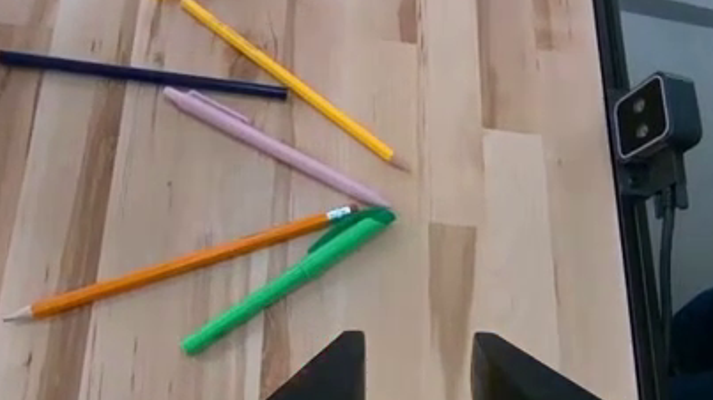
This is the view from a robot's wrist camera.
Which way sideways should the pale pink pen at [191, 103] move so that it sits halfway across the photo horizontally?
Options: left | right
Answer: right
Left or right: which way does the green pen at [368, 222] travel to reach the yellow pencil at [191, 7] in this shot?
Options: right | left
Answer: left
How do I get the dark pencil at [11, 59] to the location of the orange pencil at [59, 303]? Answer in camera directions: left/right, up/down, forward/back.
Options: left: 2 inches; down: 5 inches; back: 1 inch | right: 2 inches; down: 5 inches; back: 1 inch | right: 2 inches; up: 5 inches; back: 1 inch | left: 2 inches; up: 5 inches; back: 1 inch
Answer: right: 2 inches; down: 5 inches; back: 1 inch
